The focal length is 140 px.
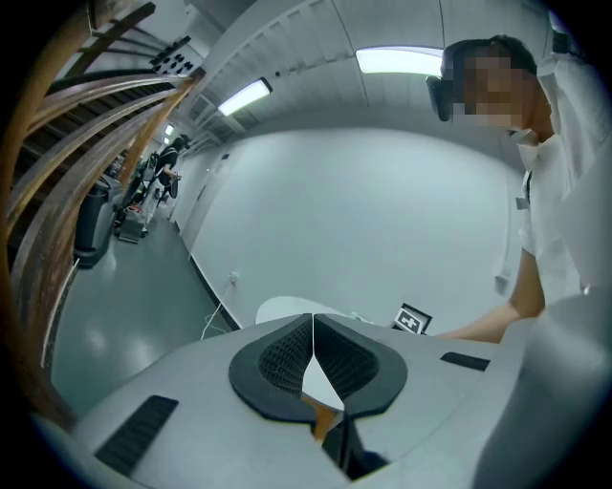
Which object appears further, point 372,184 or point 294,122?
point 294,122

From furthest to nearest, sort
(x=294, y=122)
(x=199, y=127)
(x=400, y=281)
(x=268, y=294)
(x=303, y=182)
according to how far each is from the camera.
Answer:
(x=199, y=127)
(x=294, y=122)
(x=303, y=182)
(x=268, y=294)
(x=400, y=281)

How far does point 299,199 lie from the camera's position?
1.136 metres

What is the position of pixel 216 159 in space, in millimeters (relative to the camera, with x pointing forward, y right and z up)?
(2422, -1915, 1762)

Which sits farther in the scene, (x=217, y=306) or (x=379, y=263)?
(x=217, y=306)

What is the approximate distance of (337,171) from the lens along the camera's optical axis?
1.052 m

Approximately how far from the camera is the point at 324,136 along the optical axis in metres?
1.223

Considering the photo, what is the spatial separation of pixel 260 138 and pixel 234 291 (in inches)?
81.11

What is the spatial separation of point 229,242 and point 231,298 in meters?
0.577

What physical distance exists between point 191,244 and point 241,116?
2362 mm

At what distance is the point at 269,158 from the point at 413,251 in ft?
5.544

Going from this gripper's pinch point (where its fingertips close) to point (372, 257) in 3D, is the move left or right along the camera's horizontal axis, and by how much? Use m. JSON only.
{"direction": "right", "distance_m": 0.355}

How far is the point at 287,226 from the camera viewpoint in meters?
1.117

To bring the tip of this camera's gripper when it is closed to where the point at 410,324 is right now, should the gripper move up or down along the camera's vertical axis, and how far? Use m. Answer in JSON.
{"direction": "down", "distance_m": 0.120}

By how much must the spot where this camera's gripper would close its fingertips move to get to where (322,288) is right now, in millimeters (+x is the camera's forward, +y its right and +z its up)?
(768, 73, -226)

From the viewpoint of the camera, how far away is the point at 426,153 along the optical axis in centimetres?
77.2

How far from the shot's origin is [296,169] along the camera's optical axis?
4.094 ft

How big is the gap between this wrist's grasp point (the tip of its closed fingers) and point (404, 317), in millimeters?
281

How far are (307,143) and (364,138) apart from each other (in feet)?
1.887

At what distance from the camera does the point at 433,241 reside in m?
0.664

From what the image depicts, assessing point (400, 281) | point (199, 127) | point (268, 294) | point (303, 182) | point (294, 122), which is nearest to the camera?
point (400, 281)

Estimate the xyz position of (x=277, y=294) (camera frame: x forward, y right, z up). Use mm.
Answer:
(1005, -231, -367)

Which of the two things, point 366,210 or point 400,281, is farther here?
point 366,210

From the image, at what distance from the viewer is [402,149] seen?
0.860 metres

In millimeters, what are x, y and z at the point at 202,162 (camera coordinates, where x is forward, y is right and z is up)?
(2930, -2767, 2108)

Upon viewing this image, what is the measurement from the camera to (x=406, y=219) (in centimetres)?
75.7

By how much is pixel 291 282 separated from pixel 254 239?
21.44 inches
